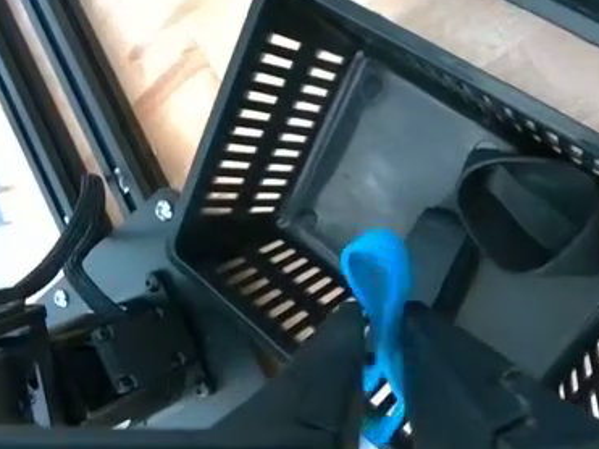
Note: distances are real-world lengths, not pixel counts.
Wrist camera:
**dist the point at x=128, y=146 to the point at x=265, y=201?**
93 mm.

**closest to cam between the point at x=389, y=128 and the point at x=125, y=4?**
The point at x=389, y=128.

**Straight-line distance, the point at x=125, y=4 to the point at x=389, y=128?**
165 mm.

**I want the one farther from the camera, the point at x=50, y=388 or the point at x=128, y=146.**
The point at x=128, y=146.

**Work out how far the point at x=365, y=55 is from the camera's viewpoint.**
201 mm.

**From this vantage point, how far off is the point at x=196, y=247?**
207 mm.

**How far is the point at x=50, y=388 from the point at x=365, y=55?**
166 mm.

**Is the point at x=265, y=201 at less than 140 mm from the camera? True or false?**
False.

